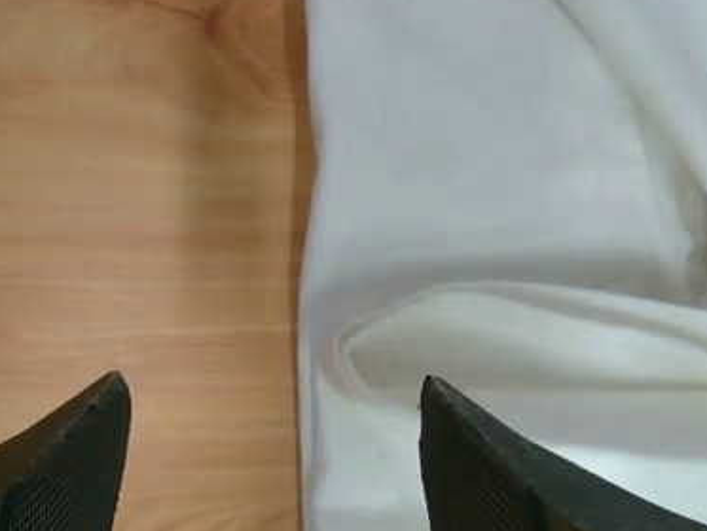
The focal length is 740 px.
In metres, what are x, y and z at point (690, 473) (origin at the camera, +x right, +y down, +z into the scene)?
(0.112, 0.069, 0.254)

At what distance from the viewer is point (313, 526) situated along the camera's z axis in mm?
251

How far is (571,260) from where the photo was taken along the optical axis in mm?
238

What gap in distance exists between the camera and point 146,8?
0.723 ft

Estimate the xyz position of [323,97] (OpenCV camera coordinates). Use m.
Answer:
(-0.010, -0.050, 0.224)

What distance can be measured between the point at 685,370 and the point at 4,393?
0.732 feet

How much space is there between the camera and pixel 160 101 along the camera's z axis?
227mm

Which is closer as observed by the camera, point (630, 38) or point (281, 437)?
point (630, 38)

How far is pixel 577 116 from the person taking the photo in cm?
23.2

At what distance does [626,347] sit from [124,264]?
16.3 centimetres

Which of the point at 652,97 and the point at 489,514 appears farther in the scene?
the point at 652,97

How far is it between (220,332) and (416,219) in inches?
2.93

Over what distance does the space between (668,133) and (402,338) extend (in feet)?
0.329

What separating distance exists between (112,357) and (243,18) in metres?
0.117

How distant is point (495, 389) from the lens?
0.797ft

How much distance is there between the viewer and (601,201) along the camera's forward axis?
23.5cm

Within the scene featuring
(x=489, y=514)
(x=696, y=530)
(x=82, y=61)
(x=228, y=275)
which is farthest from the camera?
(x=228, y=275)

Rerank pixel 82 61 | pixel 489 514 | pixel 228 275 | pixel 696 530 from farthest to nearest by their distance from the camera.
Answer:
pixel 228 275 > pixel 82 61 > pixel 489 514 > pixel 696 530

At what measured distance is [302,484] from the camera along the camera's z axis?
0.851ft

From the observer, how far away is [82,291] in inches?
9.25

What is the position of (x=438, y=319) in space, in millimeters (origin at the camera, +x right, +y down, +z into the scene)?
(26, 17, 235)

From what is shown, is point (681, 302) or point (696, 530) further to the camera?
point (681, 302)

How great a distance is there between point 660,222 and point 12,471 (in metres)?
0.207
